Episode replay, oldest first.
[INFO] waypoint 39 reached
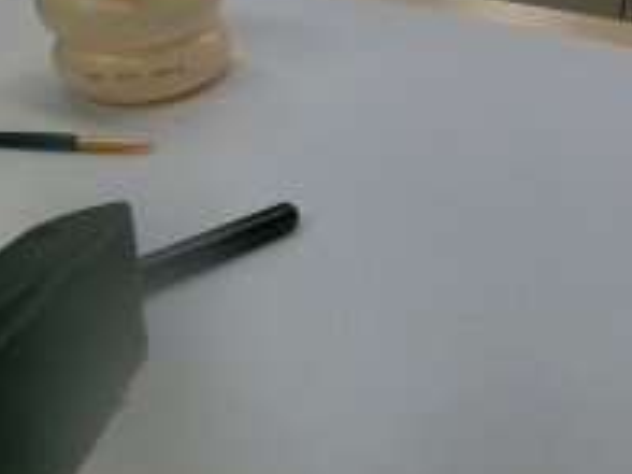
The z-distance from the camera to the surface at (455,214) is 29 cm.
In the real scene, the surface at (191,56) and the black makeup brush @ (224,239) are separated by 16 cm, point to point.
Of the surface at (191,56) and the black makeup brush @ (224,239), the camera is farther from the surface at (191,56).
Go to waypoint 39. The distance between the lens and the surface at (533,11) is 55 cm.
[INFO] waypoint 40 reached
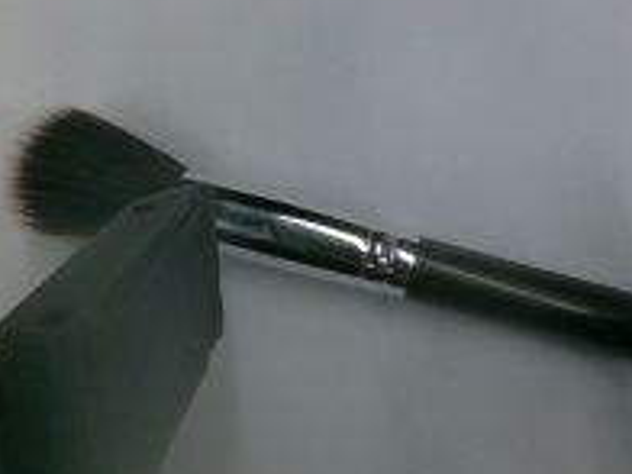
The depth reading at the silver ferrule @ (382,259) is 13 cm.
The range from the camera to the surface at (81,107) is 15 cm.
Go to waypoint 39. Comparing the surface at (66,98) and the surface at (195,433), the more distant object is the surface at (66,98).
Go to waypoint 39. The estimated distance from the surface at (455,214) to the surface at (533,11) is 33 cm.
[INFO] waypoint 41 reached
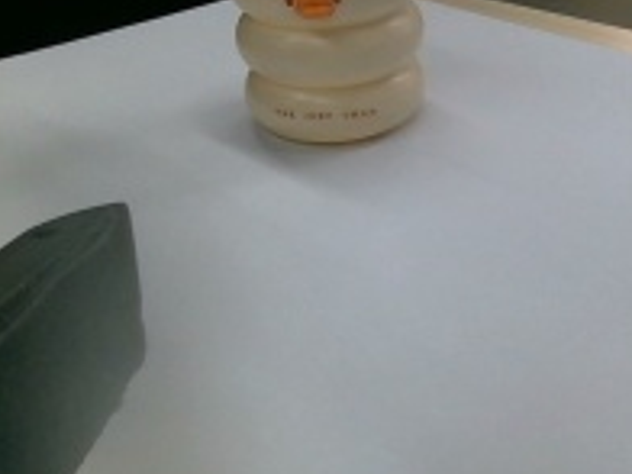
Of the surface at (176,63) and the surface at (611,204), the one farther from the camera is the surface at (176,63).
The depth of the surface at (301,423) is 23 cm.
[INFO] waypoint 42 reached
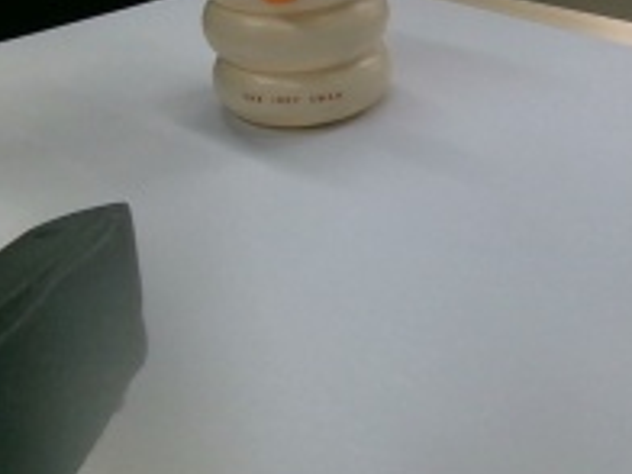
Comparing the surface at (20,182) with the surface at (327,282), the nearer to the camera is the surface at (327,282).
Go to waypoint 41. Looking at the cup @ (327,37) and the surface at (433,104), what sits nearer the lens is the cup @ (327,37).
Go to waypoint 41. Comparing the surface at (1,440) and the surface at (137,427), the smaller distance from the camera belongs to the surface at (1,440).
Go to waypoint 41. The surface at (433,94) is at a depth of 42 cm.
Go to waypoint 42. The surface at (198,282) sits 29 cm from the camera.
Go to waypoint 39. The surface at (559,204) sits 29 cm from the camera.
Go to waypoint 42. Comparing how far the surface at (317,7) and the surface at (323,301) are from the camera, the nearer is the surface at (323,301).
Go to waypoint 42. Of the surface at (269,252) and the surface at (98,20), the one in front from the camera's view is the surface at (269,252).
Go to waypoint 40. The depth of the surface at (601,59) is 13 cm.
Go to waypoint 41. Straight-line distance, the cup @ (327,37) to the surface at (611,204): 16 cm.
